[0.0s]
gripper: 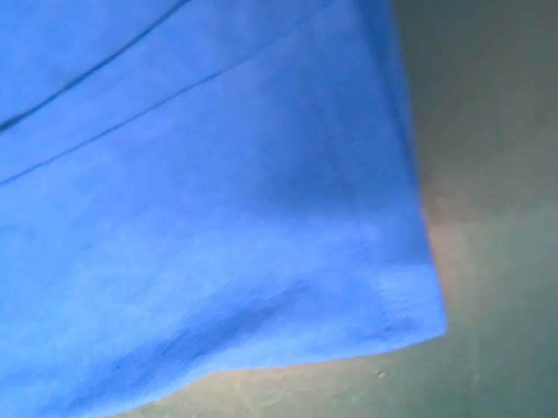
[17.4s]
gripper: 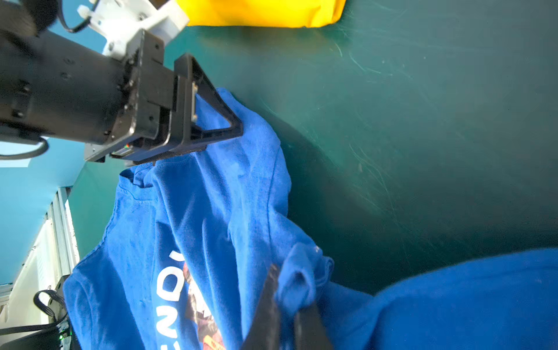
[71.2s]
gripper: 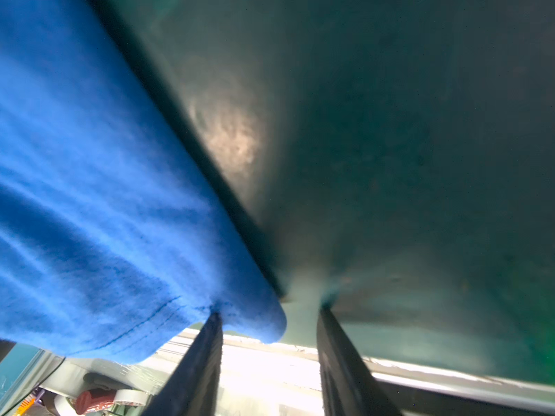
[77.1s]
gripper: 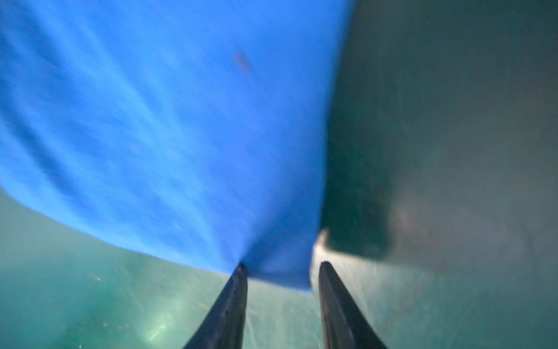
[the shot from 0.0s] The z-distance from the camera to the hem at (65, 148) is 120mm.
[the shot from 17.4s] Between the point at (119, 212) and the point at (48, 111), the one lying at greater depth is the point at (119, 212).
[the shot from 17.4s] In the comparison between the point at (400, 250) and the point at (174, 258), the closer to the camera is the point at (400, 250).
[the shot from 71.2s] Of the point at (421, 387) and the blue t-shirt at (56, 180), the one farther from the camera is the point at (421, 387).
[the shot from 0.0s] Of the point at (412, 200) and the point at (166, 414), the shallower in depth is the point at (412, 200).
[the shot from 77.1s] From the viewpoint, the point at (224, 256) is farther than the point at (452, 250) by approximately 28mm.
